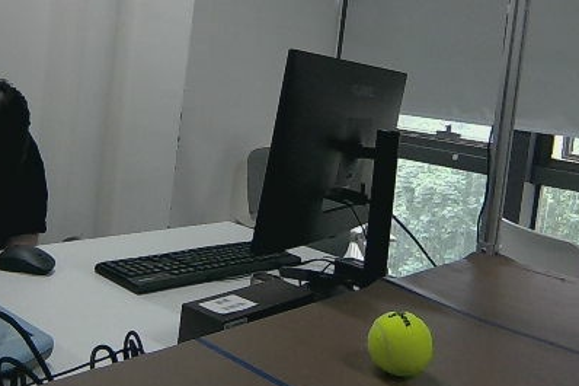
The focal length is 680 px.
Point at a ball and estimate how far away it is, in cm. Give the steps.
Location: (397, 337)
Opposite edges: (400, 312), (400, 376)
Size in the image = 376 − 312 = 64 px
True size ≈ 6.5 cm
Depth = focal length × true size / size in the image = 680 × 6.5 / 64 = 69.1 cm
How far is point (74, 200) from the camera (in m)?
2.608
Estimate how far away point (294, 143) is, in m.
1.049
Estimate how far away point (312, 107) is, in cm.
108.0
